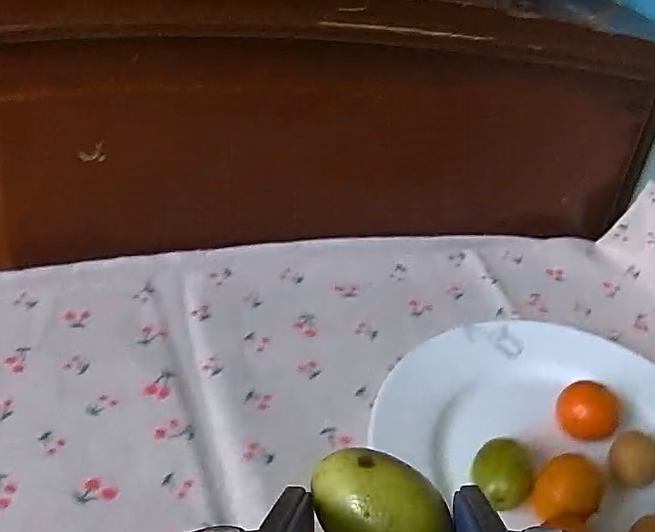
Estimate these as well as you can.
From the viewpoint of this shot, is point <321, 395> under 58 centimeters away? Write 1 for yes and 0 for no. 1
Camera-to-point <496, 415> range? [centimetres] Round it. 32 centimeters, roughly.
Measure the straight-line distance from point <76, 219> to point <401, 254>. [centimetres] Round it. I'd say 20 centimeters.
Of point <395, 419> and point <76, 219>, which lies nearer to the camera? The closer one is point <395, 419>.
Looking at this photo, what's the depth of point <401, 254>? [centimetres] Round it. I'd say 43 centimeters.
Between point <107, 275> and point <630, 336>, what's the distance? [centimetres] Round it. 32 centimeters or so.
